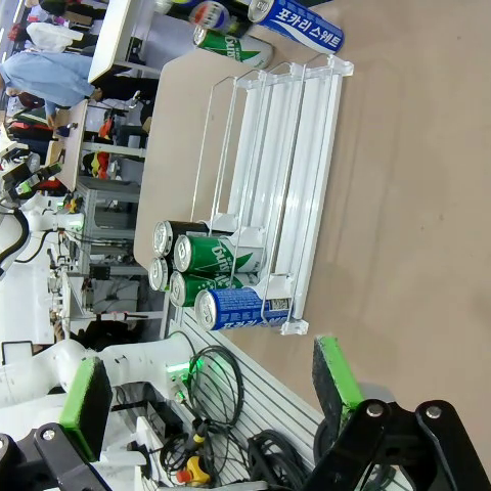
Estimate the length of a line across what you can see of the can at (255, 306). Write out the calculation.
True span ≈ 13.1 cm
Edge pixels: (194, 310), (289, 305)
Span in pixels = √((289 - 194)² + (310 - 305)²) = 95 px
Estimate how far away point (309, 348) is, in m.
0.51
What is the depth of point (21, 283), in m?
2.37
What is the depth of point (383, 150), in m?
0.41
